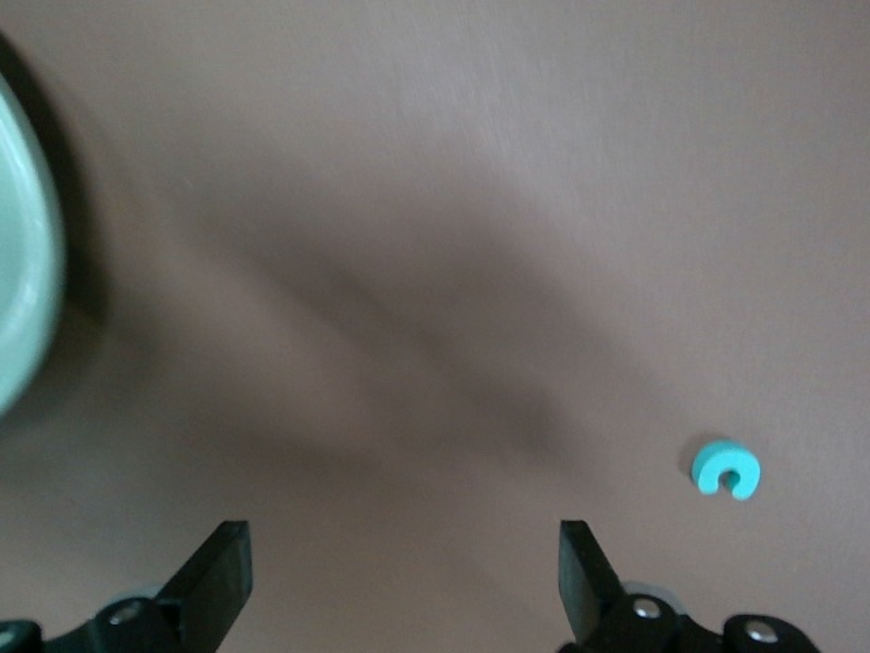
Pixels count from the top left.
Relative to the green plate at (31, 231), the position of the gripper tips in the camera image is lower.
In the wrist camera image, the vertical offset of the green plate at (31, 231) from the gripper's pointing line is 9.6 centimeters up.
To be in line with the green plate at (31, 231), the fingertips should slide 13.4 centimeters left.
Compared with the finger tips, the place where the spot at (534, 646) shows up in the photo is lower.
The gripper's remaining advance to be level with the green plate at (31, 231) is 2.9 centimeters.
